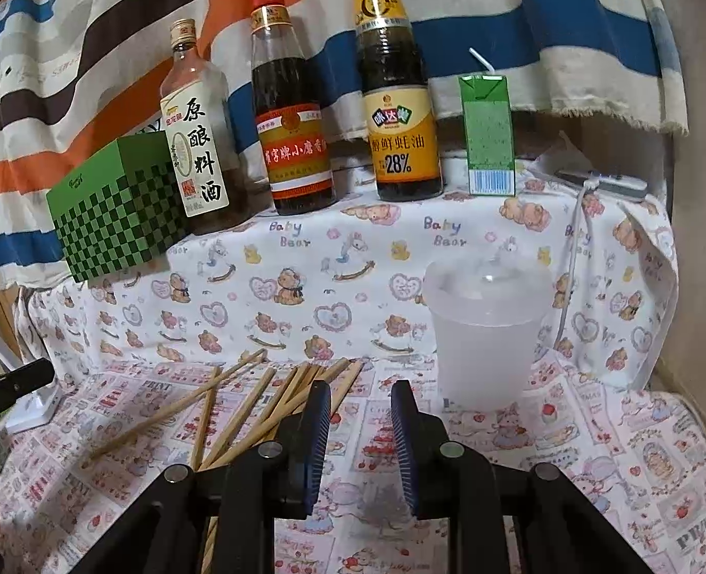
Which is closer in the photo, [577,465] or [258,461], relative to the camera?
[258,461]

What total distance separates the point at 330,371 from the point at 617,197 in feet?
1.068

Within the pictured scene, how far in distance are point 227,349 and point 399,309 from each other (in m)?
0.202

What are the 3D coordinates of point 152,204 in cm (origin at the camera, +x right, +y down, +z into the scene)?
(-21.0, -9.0, 27.5)

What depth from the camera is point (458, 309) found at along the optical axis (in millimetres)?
188

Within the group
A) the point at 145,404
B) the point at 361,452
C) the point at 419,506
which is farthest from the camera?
the point at 145,404

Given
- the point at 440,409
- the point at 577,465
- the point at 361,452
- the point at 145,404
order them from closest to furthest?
the point at 577,465
the point at 361,452
the point at 440,409
the point at 145,404

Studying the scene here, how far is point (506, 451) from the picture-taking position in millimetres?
182

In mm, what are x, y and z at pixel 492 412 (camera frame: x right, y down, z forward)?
(110, 98, 218)

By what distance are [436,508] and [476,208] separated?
231 millimetres

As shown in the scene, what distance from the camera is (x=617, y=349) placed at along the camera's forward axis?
10.75 inches

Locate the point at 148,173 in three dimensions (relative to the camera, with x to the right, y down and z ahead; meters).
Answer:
(-0.214, -0.122, 0.265)

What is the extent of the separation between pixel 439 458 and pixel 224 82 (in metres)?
0.365

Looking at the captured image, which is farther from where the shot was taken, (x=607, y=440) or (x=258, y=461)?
(x=607, y=440)

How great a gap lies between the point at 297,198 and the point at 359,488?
24.7 centimetres

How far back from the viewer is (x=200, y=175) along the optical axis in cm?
28.2

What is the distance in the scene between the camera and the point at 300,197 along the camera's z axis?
28.4 centimetres

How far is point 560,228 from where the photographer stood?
23.4 centimetres

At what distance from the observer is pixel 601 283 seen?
0.747ft

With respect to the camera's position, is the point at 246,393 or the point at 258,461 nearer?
the point at 258,461

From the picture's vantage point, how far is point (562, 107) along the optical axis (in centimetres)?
17.1

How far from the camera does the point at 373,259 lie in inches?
10.78

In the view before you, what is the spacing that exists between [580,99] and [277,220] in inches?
10.80
